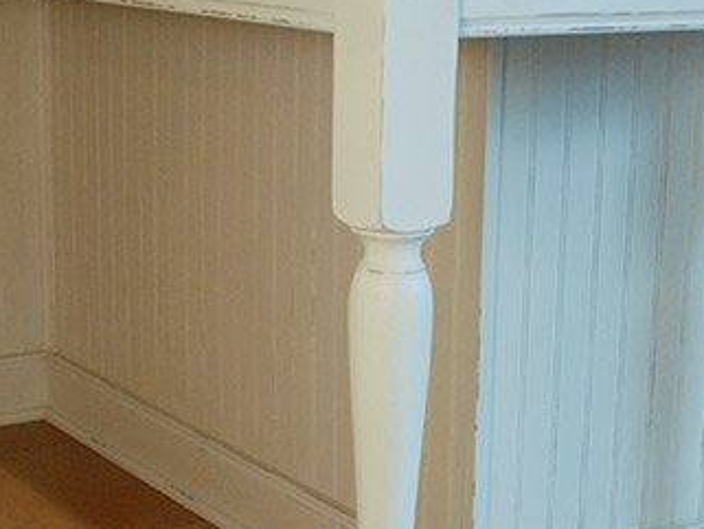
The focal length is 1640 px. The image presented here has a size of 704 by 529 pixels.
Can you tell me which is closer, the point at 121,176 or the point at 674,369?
the point at 674,369

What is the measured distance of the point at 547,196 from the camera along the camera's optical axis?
2062 millimetres

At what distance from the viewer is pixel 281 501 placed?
244cm

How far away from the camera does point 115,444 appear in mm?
2902

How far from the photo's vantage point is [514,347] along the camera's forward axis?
2.08m

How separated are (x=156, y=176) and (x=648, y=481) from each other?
3.13 feet

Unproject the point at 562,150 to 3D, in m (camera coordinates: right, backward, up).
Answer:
(0.26, -2.06, 0.14)

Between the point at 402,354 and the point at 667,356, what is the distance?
0.78m

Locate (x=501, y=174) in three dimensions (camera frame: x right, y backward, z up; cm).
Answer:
(18, -201, 11)

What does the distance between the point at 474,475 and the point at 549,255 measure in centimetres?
29

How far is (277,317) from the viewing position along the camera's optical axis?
95.4 inches

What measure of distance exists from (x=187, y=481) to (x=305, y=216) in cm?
60

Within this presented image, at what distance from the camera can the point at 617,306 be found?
2.17m

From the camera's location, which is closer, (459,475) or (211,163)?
(459,475)

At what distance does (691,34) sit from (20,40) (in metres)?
1.36

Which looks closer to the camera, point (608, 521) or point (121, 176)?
point (608, 521)

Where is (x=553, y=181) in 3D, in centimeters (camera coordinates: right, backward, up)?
(25, -206, 10)

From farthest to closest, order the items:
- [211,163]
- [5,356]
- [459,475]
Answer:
[5,356] → [211,163] → [459,475]

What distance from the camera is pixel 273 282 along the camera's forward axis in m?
2.42

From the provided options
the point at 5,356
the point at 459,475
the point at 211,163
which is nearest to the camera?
the point at 459,475

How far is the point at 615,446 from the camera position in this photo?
2.21m

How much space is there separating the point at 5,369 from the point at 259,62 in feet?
3.37

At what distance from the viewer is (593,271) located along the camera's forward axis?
213 cm
